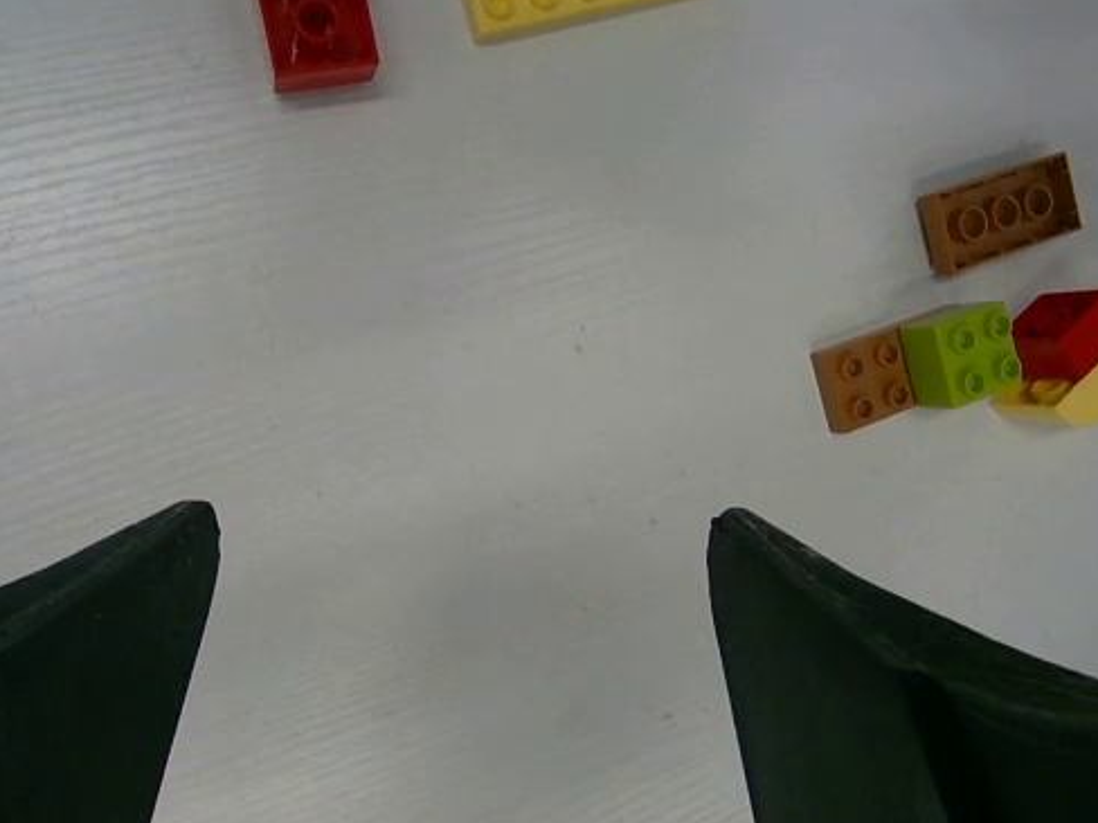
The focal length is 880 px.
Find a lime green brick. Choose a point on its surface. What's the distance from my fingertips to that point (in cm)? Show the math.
Where the fingertips would meet: at (455, 522), depth ≈ 14.9 cm
Lime green brick: at (964, 363), depth ≈ 31.2 cm
Ahead = object depth − fingertip depth = 31.2 − 14.9 = 16.3 cm
Right of the fingertips ≈ 17.5 cm
Down from the fingertips ≈ -3.8 cm
Distance = √(ahead² + right² + down²) = √(16.3² + 17.5² + (-3.8)²) = 24.2 cm
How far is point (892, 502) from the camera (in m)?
0.34
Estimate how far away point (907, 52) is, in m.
0.33
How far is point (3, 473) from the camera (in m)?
0.26
